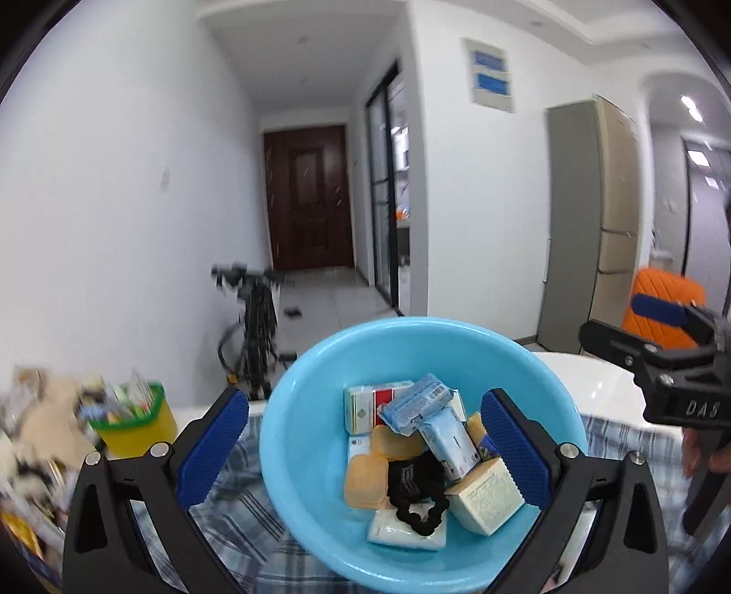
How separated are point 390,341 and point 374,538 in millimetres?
230

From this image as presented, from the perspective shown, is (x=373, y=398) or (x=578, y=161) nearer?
(x=373, y=398)

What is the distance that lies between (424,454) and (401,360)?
0.124 m

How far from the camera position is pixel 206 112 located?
48.70 inches

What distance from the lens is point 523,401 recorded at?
10.75 inches

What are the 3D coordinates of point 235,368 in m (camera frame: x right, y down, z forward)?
(-0.901, 0.413, 1.767)

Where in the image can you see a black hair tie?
[418,494]

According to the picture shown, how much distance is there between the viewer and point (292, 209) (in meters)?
3.721

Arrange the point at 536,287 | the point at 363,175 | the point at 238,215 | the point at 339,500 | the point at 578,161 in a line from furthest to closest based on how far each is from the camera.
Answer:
1. the point at 363,175
2. the point at 238,215
3. the point at 536,287
4. the point at 578,161
5. the point at 339,500

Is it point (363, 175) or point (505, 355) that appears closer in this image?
point (505, 355)

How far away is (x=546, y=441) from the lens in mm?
68

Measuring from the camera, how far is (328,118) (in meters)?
3.286

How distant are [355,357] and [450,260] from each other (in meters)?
1.358

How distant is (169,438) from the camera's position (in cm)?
31.3

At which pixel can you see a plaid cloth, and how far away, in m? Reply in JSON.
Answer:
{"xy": [247, 517], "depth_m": 0.238}

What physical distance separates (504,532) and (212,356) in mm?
1563

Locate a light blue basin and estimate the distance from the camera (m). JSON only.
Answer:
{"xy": [311, 439], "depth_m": 0.258}

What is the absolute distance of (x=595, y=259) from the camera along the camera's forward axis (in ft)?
4.018

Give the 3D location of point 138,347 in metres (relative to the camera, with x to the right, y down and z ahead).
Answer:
(-0.763, 0.130, 0.709)

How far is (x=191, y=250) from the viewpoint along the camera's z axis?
4.030 ft
